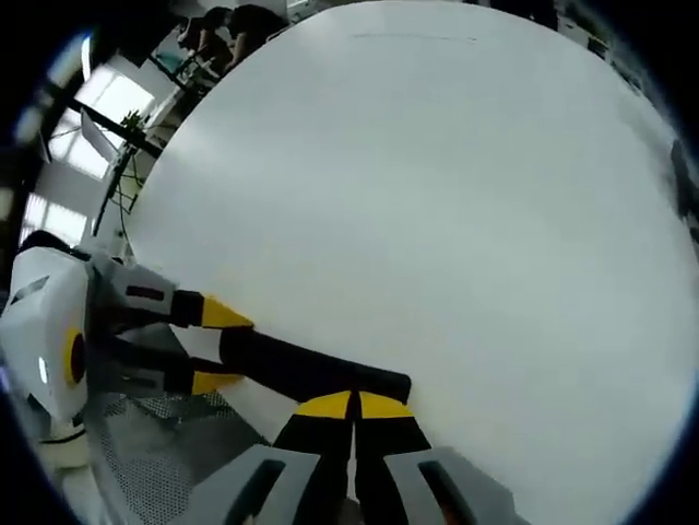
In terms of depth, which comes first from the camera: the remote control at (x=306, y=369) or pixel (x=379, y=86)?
The remote control at (x=306, y=369)
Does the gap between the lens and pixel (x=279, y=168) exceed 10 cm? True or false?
True
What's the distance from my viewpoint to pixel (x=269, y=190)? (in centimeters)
Around 19.6 cm
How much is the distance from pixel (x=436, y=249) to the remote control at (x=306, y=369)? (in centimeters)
Around 11.3 cm
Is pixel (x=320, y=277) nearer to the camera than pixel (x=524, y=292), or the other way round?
Pixel (x=524, y=292)
